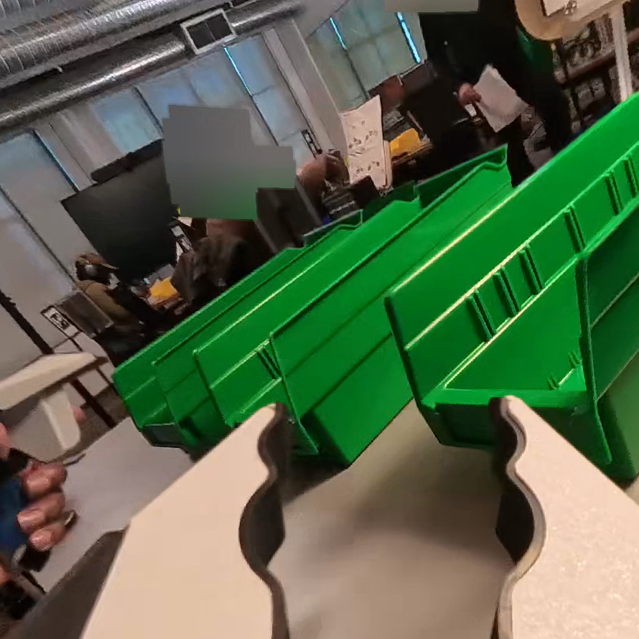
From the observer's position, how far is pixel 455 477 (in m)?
0.291

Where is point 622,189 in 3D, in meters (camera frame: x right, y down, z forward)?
(0.188, -0.076, 0.366)

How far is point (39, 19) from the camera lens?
570.2cm

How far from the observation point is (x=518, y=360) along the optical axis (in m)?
0.300

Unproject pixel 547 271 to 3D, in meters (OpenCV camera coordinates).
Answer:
(0.128, -0.023, 0.325)

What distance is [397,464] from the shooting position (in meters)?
0.335

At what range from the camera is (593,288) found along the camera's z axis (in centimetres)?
19.2

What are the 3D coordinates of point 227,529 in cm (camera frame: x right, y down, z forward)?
(-1.5, 3.4, 8.9)

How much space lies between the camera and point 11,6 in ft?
16.672

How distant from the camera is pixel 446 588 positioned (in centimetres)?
21.9

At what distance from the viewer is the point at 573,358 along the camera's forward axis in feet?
1.052

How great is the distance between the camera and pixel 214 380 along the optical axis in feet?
1.373
